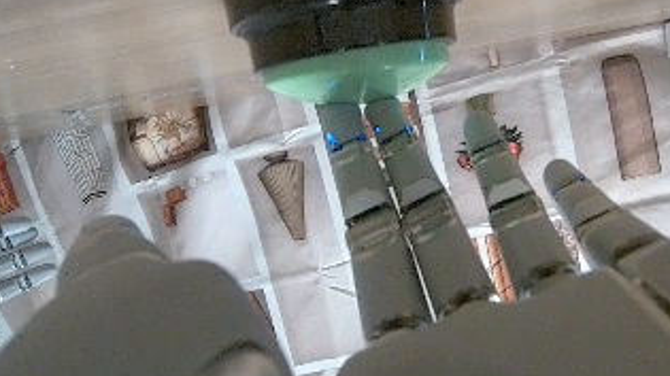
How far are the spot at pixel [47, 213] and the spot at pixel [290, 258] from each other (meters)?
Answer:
0.449 m
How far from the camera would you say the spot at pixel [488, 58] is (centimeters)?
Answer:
65.2 cm
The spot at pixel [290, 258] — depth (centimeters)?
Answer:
79.9 cm
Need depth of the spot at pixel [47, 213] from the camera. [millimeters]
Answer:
925 mm
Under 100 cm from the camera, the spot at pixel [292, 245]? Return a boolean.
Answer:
true
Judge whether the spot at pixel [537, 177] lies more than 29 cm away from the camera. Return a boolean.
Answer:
true
